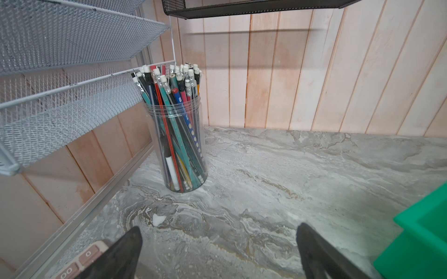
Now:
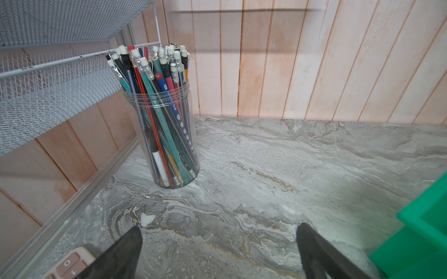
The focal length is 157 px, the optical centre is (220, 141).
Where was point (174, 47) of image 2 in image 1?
[189, 66]
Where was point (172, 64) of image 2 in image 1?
[187, 80]
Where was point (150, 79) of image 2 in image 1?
[167, 93]
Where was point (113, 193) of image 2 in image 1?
[128, 195]
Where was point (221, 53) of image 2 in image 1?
[229, 69]
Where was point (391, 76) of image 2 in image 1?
[396, 89]
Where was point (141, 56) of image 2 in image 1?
[161, 73]
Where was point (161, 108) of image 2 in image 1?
[175, 118]
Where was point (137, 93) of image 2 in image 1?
[155, 104]
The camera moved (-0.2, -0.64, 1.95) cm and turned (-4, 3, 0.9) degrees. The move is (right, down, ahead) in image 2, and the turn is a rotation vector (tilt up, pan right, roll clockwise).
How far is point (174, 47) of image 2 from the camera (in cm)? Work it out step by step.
Same point in image 1: (189, 66)
Lens distortion: small, but non-square pixels can throw off triangulation
Depth by eye ≈ 17.1 cm
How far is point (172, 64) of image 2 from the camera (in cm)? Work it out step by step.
Same point in image 1: (187, 80)
Lens distortion: small, but non-square pixels can throw off triangulation
Depth by eye ≈ 16.3 cm
